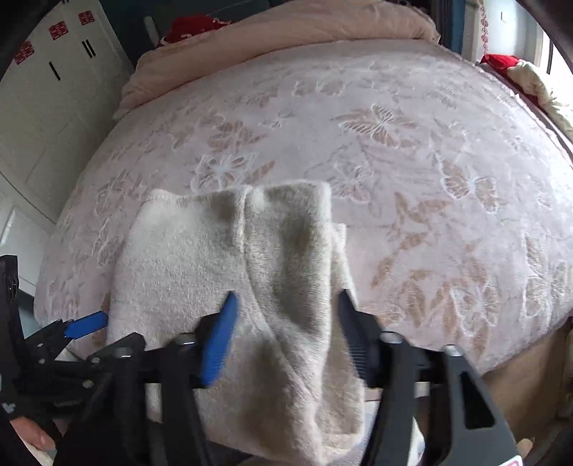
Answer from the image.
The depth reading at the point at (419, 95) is 35.7 centimetres.
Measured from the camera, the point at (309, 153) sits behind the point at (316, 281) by 14.7 centimetres.
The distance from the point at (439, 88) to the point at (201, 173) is 61.3 centimetres.
